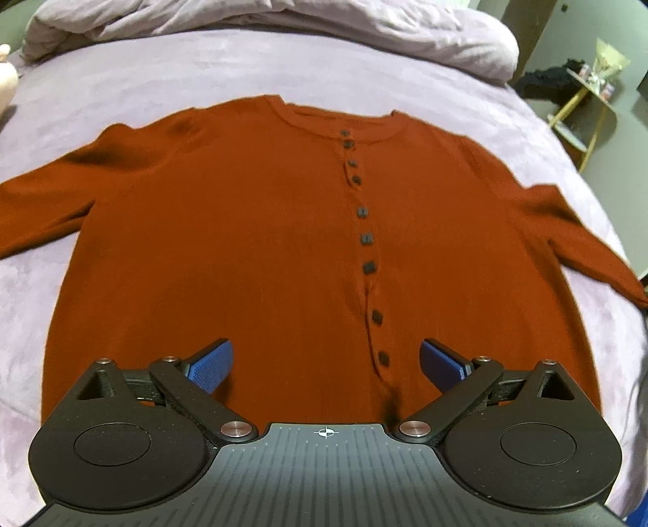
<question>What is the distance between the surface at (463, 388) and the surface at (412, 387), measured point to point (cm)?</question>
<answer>11.2 centimeters</answer>
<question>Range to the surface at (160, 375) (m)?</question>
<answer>0.080 meters</answer>
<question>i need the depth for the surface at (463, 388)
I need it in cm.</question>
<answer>7.7 centimeters</answer>
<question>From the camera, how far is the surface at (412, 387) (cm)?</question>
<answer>17.9 centimeters</answer>
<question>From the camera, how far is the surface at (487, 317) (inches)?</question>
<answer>8.7 inches</answer>
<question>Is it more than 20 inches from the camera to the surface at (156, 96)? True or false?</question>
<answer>False</answer>
